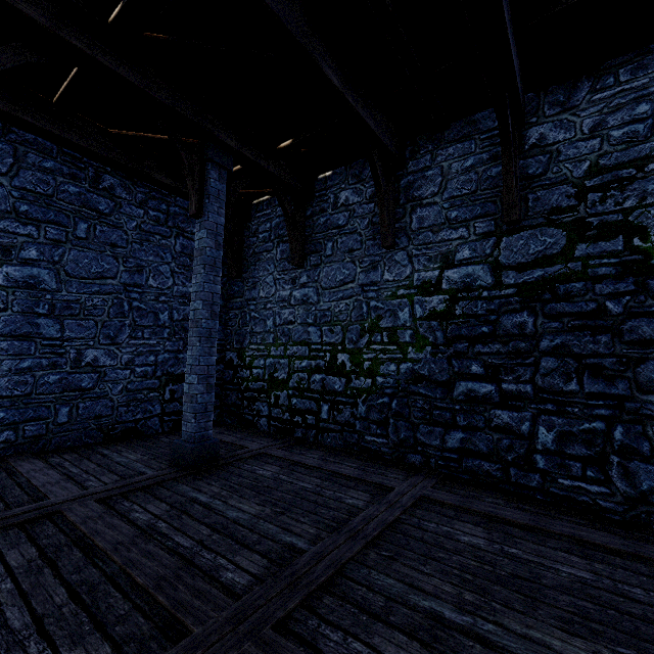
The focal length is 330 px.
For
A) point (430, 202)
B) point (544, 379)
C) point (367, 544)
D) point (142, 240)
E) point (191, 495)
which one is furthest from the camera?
point (142, 240)

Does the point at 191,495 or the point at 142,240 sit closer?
the point at 191,495

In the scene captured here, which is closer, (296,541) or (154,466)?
(296,541)

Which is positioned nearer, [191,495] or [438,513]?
[438,513]

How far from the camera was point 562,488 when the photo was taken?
4043 millimetres

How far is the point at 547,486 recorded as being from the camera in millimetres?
4168

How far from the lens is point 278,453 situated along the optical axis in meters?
5.98

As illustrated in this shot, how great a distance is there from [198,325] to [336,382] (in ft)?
9.62

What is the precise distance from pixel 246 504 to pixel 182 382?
4839mm

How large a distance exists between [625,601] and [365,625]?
6.63ft

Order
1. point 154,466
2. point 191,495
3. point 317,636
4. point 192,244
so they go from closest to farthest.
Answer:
point 317,636, point 191,495, point 154,466, point 192,244

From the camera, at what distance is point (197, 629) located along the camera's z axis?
81.9 inches

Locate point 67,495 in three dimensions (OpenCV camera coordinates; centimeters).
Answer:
(-315, 204, 397)

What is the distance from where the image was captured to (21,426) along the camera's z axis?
5625 millimetres

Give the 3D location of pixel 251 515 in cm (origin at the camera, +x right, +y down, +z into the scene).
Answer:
(-84, 212, 367)

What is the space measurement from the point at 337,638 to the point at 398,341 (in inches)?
176

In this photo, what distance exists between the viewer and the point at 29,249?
19.0 ft

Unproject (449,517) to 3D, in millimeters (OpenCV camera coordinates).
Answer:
(1394, 2175, 3732)

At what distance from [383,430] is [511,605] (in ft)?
11.6

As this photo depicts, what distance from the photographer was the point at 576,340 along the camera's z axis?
14.0ft

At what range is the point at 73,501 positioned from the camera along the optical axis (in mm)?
3852

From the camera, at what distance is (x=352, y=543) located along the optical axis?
10.2 ft

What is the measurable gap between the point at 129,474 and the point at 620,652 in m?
5.47
